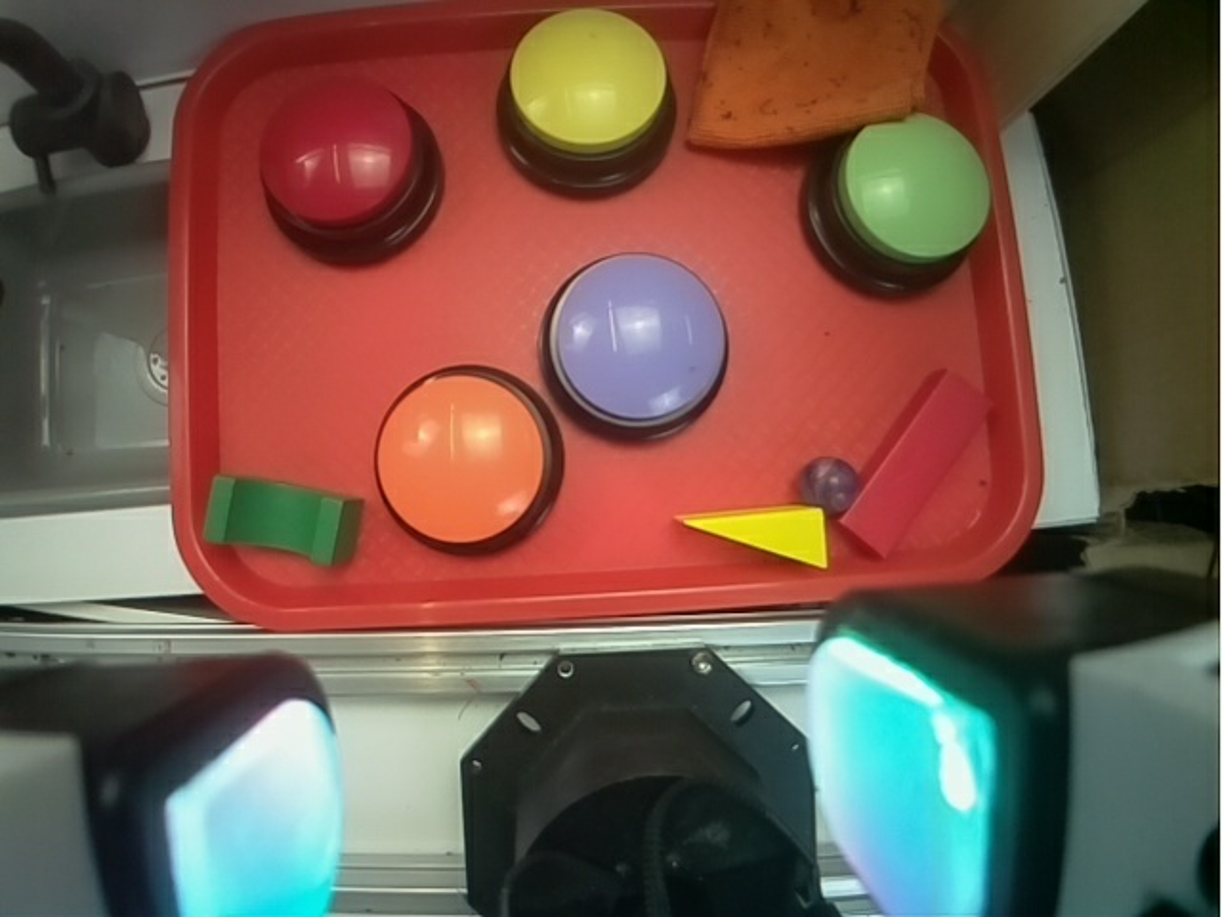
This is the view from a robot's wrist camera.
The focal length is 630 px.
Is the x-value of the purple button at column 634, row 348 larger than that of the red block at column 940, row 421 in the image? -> no
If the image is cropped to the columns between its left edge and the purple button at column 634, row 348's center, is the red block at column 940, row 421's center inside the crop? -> no
